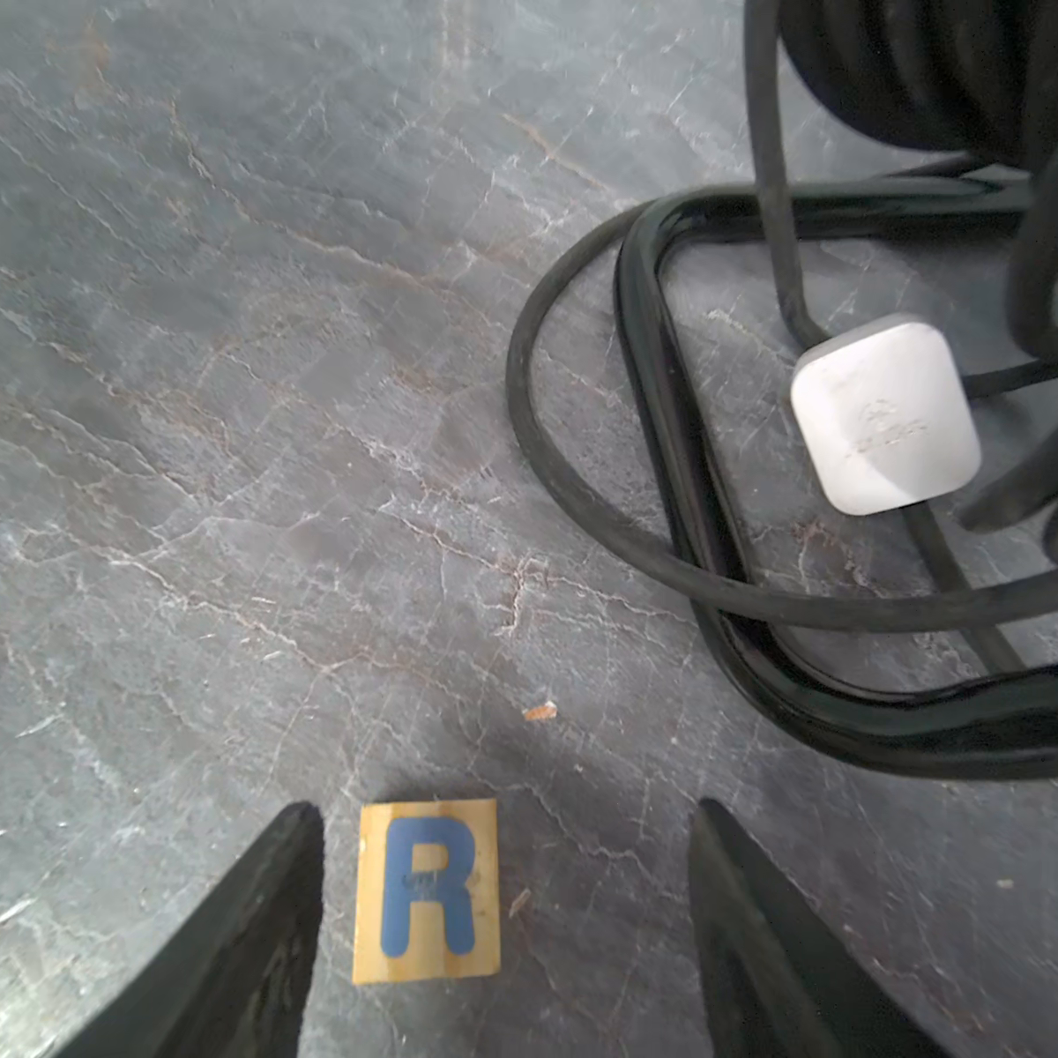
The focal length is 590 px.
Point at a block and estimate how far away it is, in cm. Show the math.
Pixel: (428, 901)
Endpoints: (357, 894), (497, 889)
Apparent size = √((497 − 357)² + (894 − 889)²) = 140 px
True size ≈ 2.9 cm
Depth = focal length × true size ÷ apparent size = 590 × 2.9 ÷ 140 = 12.2 cm
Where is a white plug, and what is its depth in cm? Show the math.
Pixel: (875, 383)
Endpoints: (854, 329), (912, 503)
Apparent size = √((912 − 854)² + (503 − 329)²) = 183 px
True size ≈ 5.0 cm
Depth = focal length × true size ÷ apparent size = 590 × 5.0 ÷ 183 = 16.1 cm
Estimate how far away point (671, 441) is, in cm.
17.5
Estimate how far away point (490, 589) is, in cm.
16.7
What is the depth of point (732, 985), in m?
0.08
